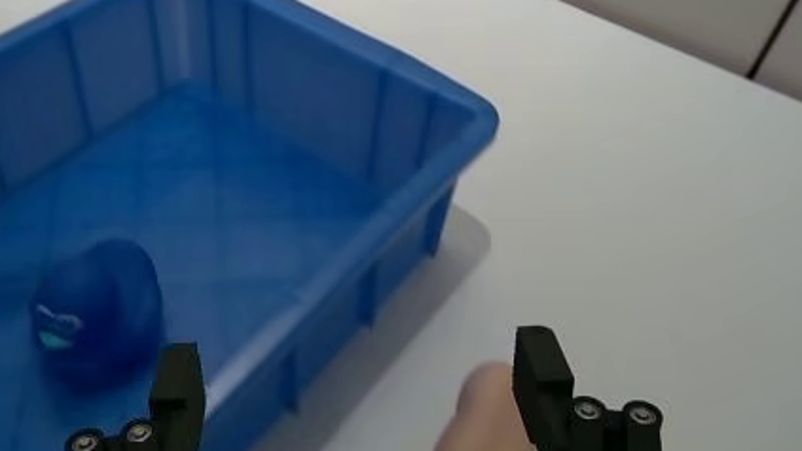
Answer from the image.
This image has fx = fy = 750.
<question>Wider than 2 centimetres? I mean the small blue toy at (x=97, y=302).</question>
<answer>Yes.</answer>
